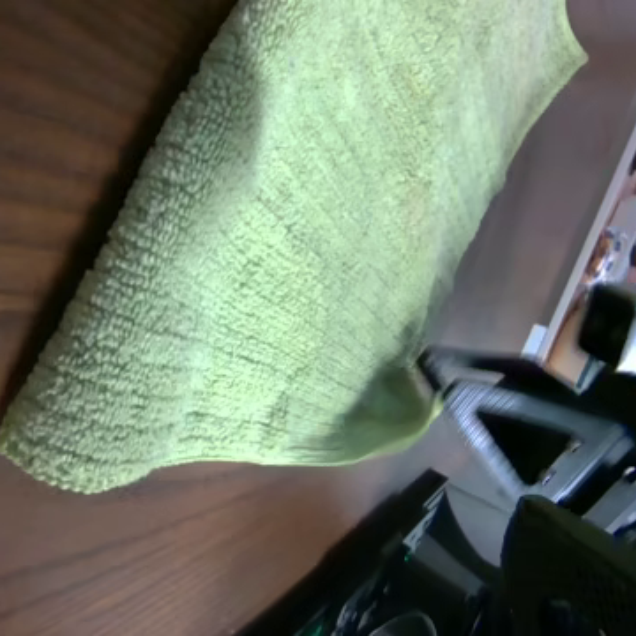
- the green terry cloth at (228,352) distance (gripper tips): 8.9 centimetres
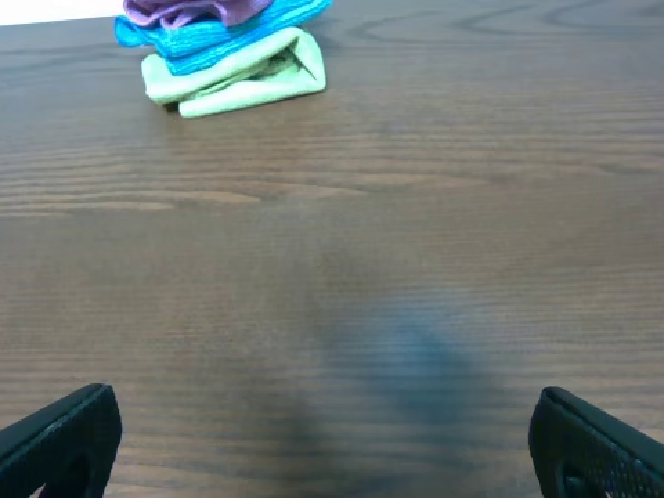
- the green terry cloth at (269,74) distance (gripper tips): 35.3 centimetres
